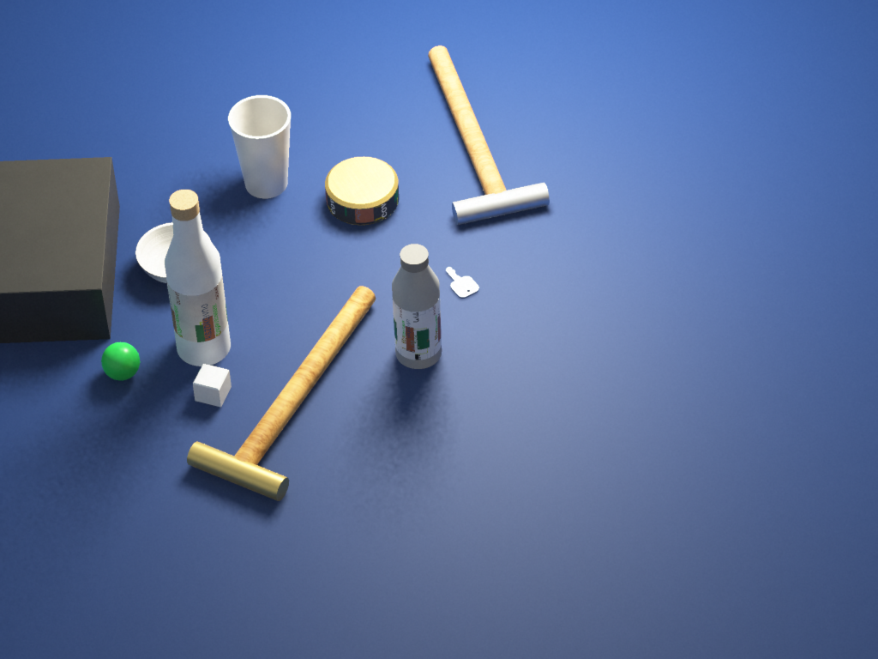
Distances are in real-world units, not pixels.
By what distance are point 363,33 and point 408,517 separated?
2.502 ft

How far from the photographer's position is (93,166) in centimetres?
304.1

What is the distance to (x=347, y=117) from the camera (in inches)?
126.15

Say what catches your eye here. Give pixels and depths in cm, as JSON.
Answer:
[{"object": "can", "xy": [362, 190], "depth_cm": 307.0}, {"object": "hammer", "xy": [282, 409], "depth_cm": 286.7}]

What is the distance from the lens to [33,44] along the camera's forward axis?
130.15 inches

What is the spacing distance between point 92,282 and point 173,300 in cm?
10.3

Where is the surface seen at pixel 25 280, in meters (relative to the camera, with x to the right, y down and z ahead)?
(-0.454, -0.054, 2.924)

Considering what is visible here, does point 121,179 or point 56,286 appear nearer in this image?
point 56,286

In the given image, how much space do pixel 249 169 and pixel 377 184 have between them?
150 mm

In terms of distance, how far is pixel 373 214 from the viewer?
3067 millimetres

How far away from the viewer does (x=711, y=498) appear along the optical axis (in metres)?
2.802

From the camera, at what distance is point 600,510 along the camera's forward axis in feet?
9.172

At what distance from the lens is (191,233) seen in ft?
9.219

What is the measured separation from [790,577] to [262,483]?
55.7cm

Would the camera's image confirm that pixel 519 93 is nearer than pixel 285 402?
No

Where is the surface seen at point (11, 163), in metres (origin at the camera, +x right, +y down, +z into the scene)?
(-0.489, -0.190, 3.047)

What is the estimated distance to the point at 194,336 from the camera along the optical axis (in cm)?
290.8

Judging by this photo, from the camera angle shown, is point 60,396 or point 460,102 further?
point 460,102
